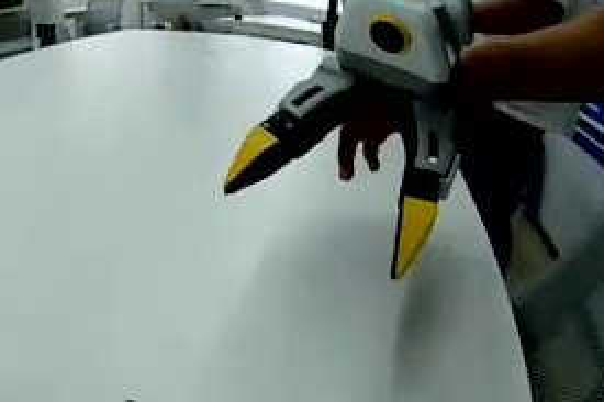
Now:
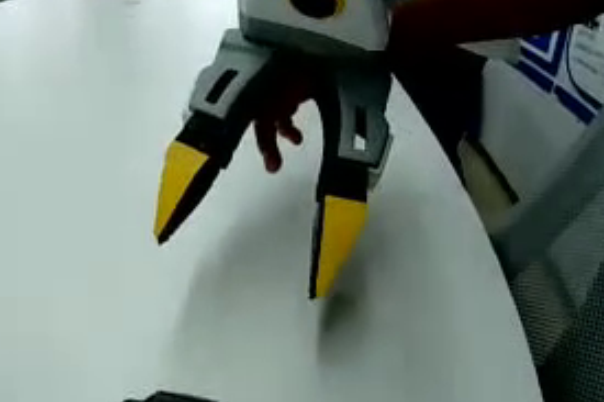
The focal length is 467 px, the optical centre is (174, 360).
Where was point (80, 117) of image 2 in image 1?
[141, 159]
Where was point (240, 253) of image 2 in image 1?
[269, 301]
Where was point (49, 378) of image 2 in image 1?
[73, 392]
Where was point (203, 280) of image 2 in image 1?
[229, 321]
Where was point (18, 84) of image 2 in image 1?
[89, 121]
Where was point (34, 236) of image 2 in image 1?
[81, 264]
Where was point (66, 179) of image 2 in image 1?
[120, 215]
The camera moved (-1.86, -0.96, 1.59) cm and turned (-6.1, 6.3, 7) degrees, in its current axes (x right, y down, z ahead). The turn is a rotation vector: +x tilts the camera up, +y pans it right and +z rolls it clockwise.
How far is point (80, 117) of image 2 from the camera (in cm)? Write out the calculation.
Match in image 1: (141, 159)
Lens distortion: too large to triangulate
Depth: about 41.5 cm
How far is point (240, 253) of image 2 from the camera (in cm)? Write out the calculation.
Match in image 1: (269, 301)
Lens distortion: small
With the camera's turn undone = (269, 301) rotated by (6.1, -6.3, -7) degrees = (207, 243)
Disparity in x = 207 - 240 = -33 px
Pixels from centre = 207 - 174 = 33 px
Depth = (focal length * move right - pixels from centre * move ahead) / disparity = (467 * (-1.86) - 33 * 1.59) / (-33) = (-868.62 - 52.47) / (-33) = -921.09 / (-33) = 27.9 cm
